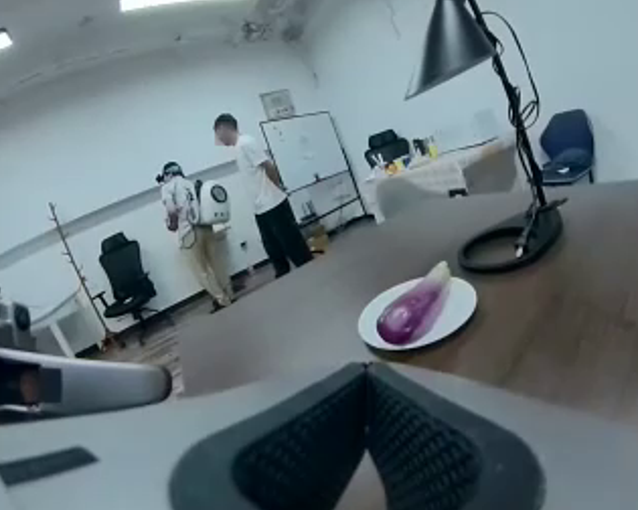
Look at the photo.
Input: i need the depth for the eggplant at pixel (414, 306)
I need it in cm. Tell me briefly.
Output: I'd say 32 centimeters.
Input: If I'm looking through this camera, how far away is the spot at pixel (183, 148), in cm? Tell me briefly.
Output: That's 366 centimeters.
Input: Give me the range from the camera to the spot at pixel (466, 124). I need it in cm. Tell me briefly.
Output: The spot at pixel (466, 124) sits about 199 centimeters away.
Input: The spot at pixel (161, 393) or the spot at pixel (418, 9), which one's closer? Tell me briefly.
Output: The spot at pixel (161, 393) is closer to the camera.
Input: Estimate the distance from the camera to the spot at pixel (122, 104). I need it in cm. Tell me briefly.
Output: 333 centimeters.
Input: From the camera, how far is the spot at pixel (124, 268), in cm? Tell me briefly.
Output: Maybe 336 centimeters.
